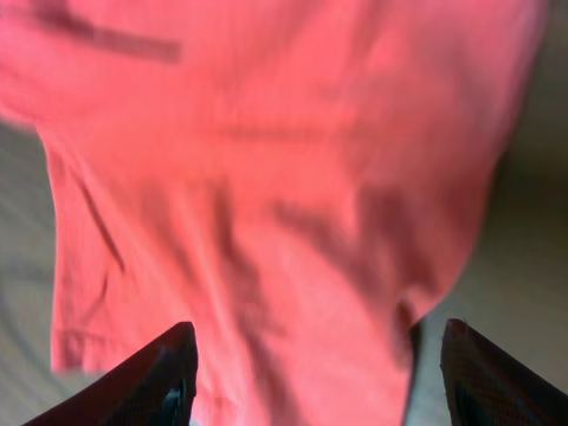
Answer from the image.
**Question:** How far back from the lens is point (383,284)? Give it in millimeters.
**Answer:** 161mm

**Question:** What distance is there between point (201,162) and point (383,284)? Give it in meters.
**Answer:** 0.105m

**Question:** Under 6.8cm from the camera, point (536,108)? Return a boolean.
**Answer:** False

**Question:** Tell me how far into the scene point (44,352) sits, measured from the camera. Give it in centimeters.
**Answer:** 23.1cm

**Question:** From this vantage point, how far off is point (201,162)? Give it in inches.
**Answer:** 7.6in

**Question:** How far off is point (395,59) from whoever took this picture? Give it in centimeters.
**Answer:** 15.7cm

